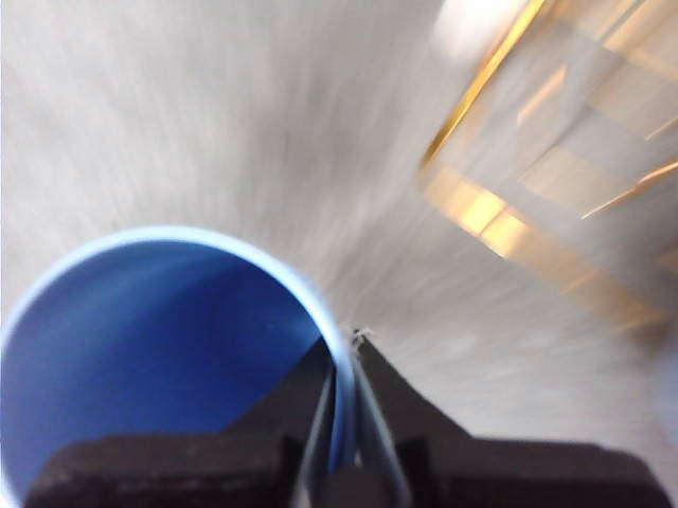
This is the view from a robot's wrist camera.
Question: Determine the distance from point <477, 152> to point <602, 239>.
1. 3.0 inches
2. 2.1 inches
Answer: 1. 3.0 inches

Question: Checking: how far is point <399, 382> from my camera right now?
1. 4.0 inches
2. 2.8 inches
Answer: 1. 4.0 inches

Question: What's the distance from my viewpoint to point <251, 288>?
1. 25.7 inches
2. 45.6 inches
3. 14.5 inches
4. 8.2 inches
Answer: 4. 8.2 inches

